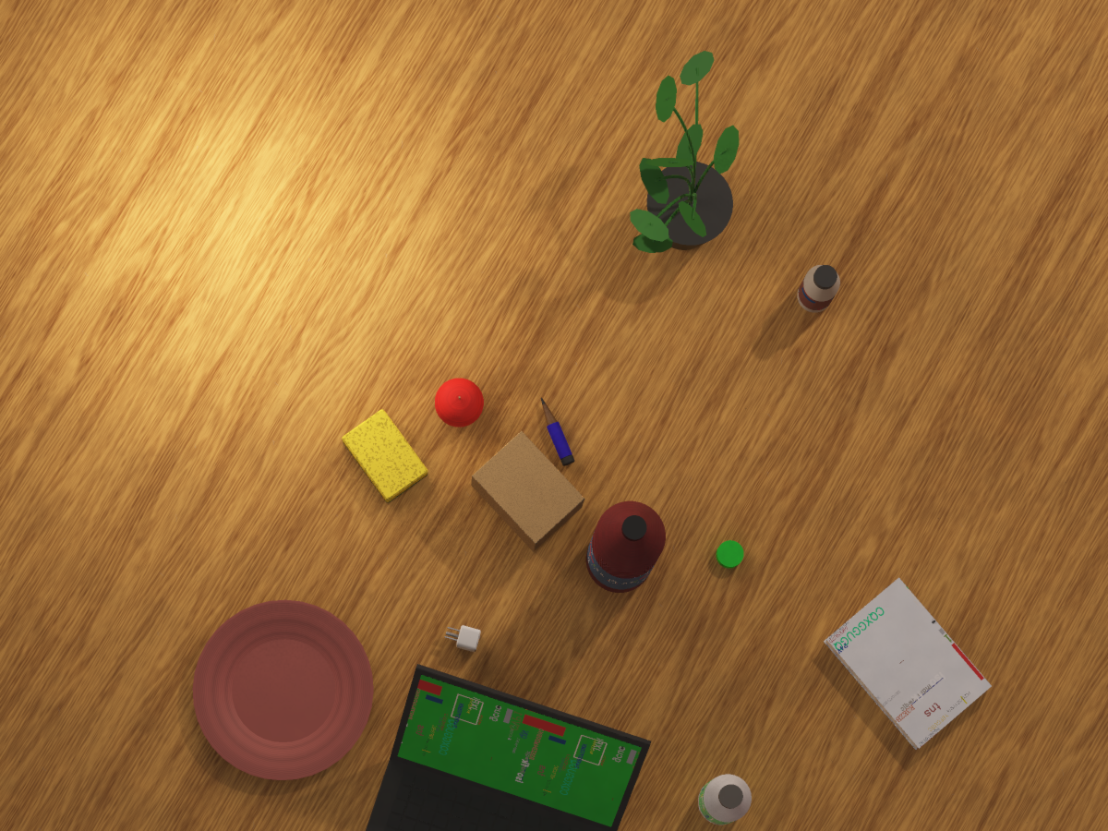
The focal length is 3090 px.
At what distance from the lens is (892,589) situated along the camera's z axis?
4.05 metres

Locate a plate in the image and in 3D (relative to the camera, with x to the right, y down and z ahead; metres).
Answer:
(283, 690), at (-0.352, 0.357, 4.022)

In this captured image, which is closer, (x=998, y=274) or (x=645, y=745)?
(x=645, y=745)

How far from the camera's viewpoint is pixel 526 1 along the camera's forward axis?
4200 mm

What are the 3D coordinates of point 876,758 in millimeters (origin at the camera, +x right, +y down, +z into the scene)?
(421, 448, 4041)

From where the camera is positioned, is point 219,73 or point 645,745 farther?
point 219,73

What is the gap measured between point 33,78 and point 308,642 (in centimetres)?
84.6

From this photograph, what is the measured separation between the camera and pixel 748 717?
4044 millimetres

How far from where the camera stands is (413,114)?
4166 millimetres

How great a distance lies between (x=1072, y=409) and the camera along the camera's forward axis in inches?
162.67

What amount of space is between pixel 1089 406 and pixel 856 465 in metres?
0.32

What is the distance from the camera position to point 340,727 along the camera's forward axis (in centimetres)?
401.0

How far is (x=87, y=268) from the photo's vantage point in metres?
4.11

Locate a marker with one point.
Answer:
(558, 437)

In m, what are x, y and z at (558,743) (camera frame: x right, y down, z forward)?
(0.005, 0.414, 3.905)

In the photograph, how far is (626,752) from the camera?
3885mm

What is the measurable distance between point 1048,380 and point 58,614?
1.35 metres

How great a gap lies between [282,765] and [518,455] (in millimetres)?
503
